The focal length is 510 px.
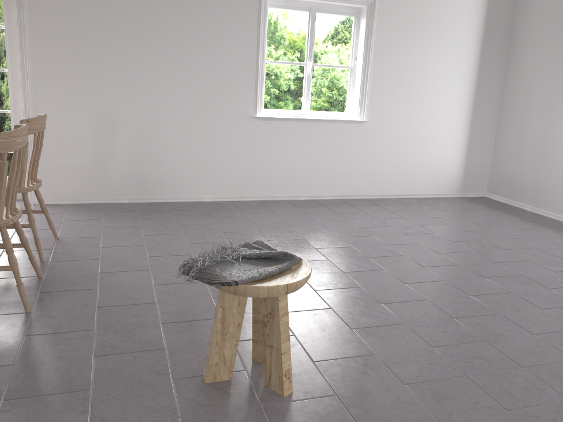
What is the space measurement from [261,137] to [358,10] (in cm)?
169

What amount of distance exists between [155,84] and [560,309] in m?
3.73

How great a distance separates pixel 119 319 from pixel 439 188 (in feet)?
14.4

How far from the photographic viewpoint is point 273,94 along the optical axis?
5.31m

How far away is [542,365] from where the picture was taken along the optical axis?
2.33 meters

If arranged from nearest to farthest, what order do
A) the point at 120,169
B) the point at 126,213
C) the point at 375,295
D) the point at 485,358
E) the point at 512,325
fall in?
1. the point at 485,358
2. the point at 512,325
3. the point at 375,295
4. the point at 126,213
5. the point at 120,169

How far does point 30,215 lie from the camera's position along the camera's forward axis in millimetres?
3251

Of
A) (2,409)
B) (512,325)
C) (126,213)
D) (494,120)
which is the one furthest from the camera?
(494,120)

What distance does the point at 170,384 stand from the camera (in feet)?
6.66

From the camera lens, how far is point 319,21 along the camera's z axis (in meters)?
5.27

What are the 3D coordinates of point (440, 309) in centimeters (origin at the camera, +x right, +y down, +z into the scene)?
(89, 55, 287)

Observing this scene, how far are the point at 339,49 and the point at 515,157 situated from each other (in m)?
2.32

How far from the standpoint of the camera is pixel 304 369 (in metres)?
2.18

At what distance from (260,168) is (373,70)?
1.58m

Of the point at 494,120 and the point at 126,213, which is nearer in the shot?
the point at 126,213

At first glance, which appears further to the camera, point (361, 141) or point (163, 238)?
point (361, 141)

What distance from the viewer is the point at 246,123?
16.7ft

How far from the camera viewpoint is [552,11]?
205 inches

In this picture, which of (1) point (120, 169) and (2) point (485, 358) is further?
(1) point (120, 169)

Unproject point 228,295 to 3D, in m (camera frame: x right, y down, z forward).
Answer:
(-0.20, 0.33, 1.98)

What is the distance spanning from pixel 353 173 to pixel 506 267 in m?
2.25

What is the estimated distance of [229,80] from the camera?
4.93 meters

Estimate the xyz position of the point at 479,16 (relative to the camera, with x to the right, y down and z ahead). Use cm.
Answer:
(217, -213, 558)
